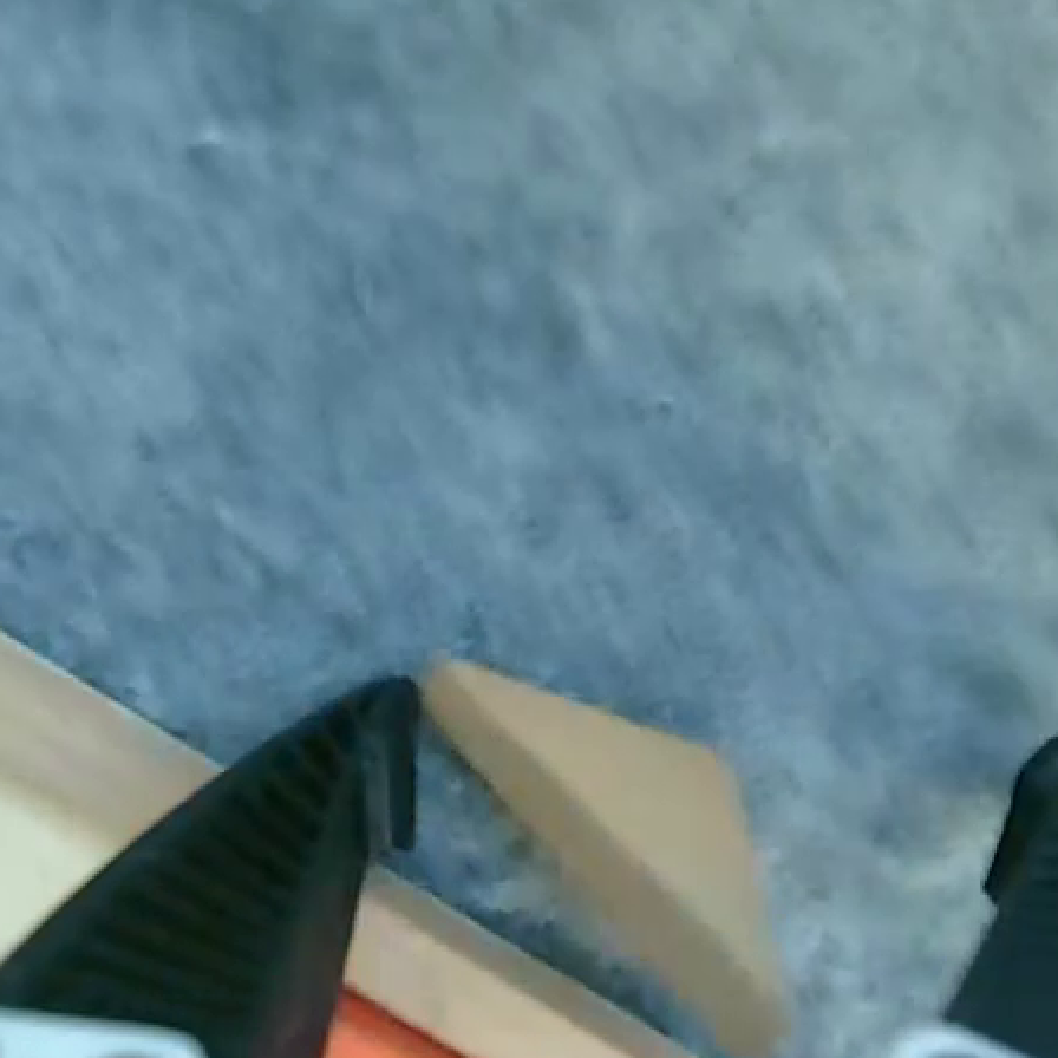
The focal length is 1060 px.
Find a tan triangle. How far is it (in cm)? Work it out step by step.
Pixel: (631, 804)
Edges: (575, 883), (719, 761)
Span in the image = sqrt((719 - 575)^2 + (883 - 761)^2) = 189 px
True span: about 2.1 cm
Depth = focal length * true span / span in the image = 1060 * 2.1 / 189 = 11.8 cm
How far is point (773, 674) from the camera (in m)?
0.116
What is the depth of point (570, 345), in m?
0.114
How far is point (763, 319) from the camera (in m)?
0.113
